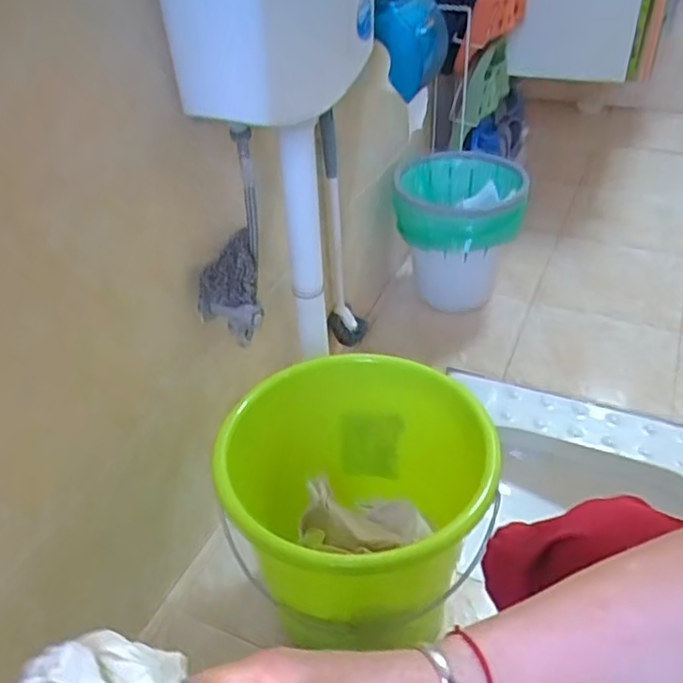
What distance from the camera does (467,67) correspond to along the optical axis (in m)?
1.36

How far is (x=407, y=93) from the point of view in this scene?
1016 mm

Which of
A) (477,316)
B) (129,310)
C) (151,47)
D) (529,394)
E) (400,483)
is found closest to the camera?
(151,47)

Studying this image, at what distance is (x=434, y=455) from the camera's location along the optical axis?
929 millimetres

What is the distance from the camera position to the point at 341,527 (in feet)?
2.52

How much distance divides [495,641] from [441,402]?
1.807ft

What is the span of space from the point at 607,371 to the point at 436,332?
0.38m

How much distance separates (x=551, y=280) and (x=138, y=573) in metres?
1.05

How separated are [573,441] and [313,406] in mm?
517

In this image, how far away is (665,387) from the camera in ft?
4.05

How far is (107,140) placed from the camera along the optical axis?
2.161 ft

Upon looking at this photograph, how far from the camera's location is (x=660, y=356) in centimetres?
129.2

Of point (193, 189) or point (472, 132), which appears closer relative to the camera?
point (193, 189)

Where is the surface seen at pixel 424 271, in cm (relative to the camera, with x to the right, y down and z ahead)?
(17.2, -14.4, 134.2)

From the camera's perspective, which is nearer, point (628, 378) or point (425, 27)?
point (425, 27)

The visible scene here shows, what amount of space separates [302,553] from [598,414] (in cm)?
75.5

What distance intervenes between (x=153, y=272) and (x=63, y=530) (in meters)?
0.30

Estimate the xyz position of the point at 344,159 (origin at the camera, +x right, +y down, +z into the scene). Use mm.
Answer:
(6, -341, 1214)

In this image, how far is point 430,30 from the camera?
1.01 metres

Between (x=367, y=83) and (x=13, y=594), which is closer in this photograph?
(x=13, y=594)

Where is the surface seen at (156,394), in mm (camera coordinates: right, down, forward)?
(-231, 66, 810)

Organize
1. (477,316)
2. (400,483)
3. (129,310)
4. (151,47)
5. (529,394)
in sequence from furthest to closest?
(477,316)
(529,394)
(400,483)
(129,310)
(151,47)

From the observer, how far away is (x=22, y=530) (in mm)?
661
